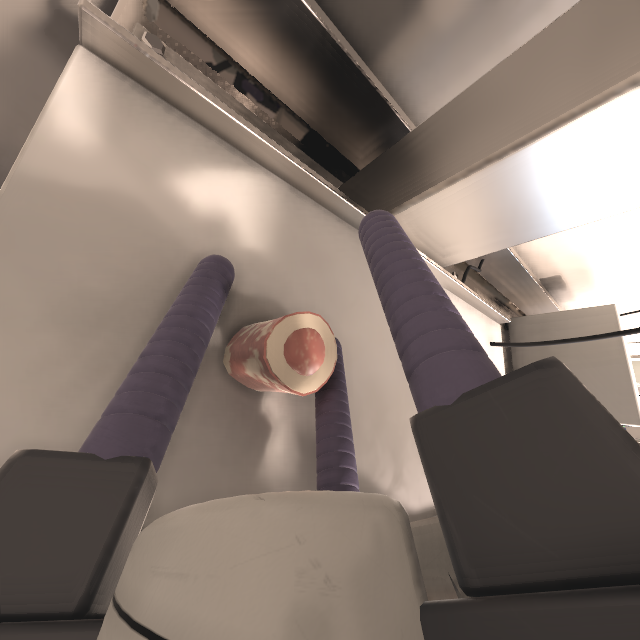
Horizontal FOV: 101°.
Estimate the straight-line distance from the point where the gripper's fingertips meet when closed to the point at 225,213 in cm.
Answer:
6.2

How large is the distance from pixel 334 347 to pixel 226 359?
0.178 ft

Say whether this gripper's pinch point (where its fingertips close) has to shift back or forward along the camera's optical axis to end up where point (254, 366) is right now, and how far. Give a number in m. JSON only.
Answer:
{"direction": "back", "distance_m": 0.026}

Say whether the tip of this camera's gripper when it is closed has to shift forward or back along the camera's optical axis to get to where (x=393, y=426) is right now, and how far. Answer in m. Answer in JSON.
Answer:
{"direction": "forward", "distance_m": 0.073}

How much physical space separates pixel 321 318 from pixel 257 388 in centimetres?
5.0

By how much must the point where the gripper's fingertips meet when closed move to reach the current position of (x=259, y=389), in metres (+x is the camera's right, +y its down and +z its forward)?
(-0.025, 0.056, -0.002)

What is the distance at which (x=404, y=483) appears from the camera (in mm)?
210

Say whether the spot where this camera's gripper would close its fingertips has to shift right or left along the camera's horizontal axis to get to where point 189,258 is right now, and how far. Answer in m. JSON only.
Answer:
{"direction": "left", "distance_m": 0.058}

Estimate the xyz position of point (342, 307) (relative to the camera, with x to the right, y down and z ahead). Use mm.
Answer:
(17, -9, 196)

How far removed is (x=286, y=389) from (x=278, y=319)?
30 mm

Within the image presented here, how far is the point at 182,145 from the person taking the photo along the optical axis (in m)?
0.138

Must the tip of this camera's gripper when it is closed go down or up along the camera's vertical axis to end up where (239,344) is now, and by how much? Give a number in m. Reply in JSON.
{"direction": "down", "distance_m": 0.032}

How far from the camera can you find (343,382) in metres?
0.138

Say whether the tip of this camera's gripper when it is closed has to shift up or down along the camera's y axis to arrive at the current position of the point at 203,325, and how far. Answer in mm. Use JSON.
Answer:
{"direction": "down", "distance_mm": 22}

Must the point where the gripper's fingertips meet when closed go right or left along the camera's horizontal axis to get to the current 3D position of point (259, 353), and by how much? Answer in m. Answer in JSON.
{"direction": "left", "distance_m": 0.018}

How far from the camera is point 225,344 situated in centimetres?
13.6

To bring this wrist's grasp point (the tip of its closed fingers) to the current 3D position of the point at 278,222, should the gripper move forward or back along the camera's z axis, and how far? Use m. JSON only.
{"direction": "forward", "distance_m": 0.031}

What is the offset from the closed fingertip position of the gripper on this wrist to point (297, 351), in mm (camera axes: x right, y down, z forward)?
(-3, 33, -26)

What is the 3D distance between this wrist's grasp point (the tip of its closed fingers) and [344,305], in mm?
64

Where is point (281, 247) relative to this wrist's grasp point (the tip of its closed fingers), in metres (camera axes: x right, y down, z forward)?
(-0.018, -0.027, 0.029)
